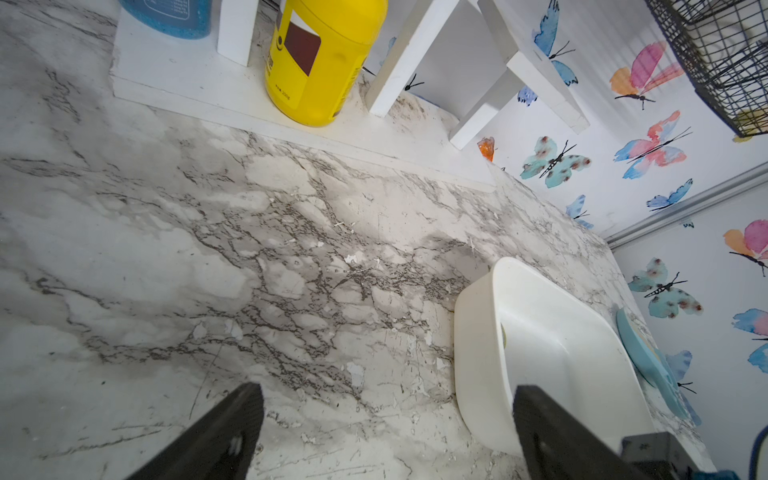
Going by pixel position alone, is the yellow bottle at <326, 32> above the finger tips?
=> yes
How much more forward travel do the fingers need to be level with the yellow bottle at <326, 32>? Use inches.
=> 7 inches
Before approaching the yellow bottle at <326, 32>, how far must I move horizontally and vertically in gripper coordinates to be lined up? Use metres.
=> 0.04 metres left, then 0.13 metres up
